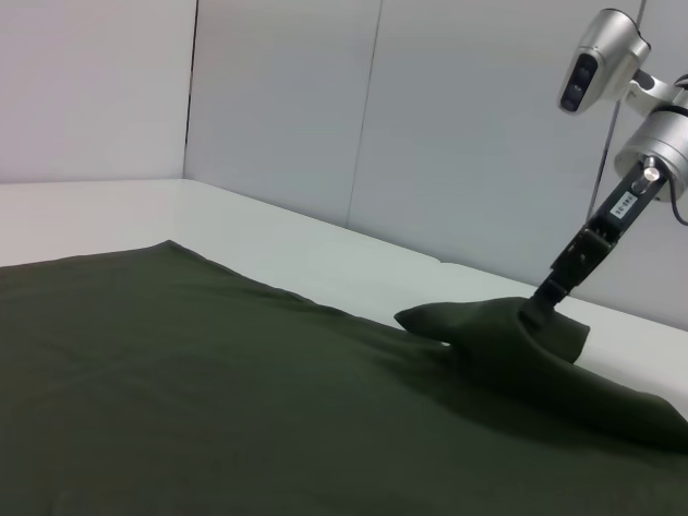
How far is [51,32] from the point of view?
102.5 cm

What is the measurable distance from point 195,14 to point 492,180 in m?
0.629

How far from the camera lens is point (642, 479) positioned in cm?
46.7

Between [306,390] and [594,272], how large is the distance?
0.543 m

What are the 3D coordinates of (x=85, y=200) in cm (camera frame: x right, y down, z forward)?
(-39.2, -8.8, 101.0)

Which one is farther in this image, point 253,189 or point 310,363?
point 253,189

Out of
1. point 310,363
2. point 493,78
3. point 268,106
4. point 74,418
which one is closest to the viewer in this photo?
point 74,418

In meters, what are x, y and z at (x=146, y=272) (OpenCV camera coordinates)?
(-0.217, 0.016, 0.730)

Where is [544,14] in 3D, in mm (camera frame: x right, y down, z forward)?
(266, -323, 897)

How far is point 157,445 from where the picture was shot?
0.419 metres

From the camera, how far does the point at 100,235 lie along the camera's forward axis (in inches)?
33.26

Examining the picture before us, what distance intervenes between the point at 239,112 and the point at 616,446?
89.2cm

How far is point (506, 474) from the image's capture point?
44.9 cm

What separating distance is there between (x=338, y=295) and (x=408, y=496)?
0.378m

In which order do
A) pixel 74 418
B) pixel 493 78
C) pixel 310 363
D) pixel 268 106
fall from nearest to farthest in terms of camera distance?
1. pixel 74 418
2. pixel 310 363
3. pixel 493 78
4. pixel 268 106

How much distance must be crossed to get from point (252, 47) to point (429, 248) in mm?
473

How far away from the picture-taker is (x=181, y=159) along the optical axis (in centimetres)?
127.0

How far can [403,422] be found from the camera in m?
0.494

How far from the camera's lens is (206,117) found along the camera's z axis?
1237 millimetres

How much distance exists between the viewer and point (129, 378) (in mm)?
497

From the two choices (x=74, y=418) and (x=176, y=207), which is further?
(x=176, y=207)

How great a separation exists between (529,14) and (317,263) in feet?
1.442

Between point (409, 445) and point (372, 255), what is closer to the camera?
point (409, 445)
